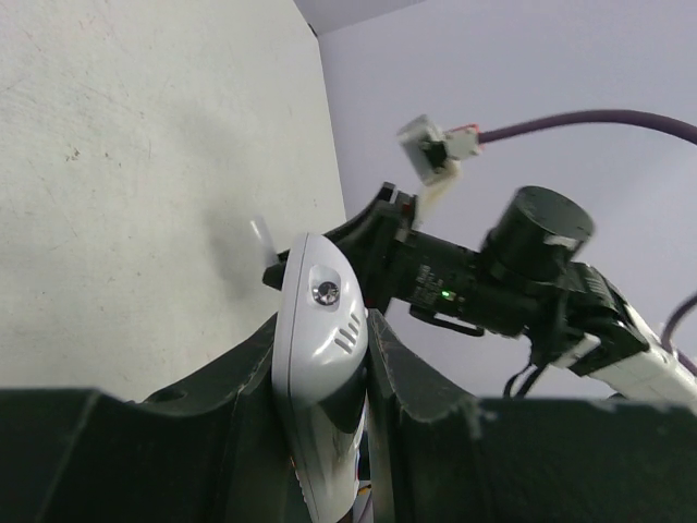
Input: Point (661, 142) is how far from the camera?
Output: Approx. 737mm
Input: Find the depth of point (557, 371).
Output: Approx. 782mm
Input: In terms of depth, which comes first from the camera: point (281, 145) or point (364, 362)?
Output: Point (364, 362)
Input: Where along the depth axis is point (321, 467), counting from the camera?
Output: Approx. 102mm
